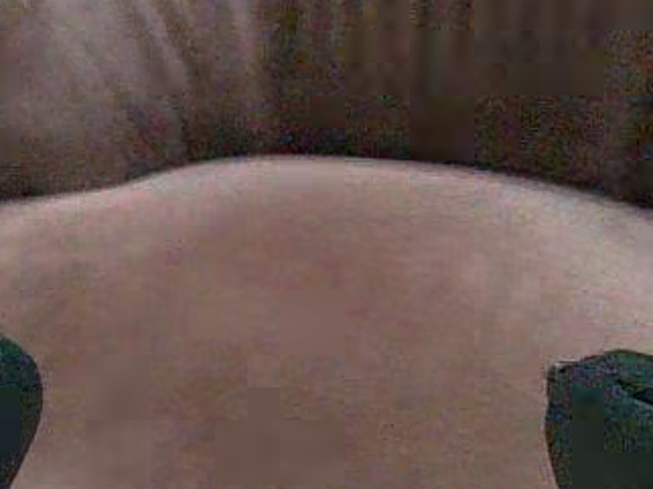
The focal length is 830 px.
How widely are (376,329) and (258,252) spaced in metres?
0.11

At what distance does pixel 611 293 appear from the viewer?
20.49 inches

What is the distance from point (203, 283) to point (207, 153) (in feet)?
1.06

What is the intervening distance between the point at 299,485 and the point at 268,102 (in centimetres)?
49.5

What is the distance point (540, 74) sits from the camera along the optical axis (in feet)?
2.35

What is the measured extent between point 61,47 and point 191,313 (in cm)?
33.8

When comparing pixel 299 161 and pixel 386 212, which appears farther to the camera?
pixel 299 161

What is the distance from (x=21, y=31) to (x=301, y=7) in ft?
0.81

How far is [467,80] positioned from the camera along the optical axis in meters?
0.74

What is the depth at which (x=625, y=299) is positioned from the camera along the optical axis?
1.687 ft

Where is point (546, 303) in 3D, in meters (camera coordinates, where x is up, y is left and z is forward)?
(-0.035, -0.125, 0.497)

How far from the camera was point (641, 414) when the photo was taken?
0.08 m

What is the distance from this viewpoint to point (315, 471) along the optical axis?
37.3 centimetres

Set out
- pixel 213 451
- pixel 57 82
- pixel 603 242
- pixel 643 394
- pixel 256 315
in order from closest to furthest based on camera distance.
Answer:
pixel 643 394 < pixel 213 451 < pixel 256 315 < pixel 603 242 < pixel 57 82

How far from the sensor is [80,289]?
1.636ft

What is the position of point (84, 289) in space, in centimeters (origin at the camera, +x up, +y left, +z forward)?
(-2.7, 15.0, 49.8)

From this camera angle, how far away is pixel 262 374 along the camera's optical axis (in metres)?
0.42

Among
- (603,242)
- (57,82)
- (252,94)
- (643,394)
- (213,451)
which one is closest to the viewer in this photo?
(643,394)

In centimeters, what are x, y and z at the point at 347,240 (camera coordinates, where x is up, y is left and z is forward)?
(0.2, -1.2, 55.6)

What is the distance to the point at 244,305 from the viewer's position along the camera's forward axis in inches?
18.71

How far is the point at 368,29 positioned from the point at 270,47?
9.0cm

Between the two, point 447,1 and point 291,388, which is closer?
point 291,388

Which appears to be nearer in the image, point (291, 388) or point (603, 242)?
point (291, 388)
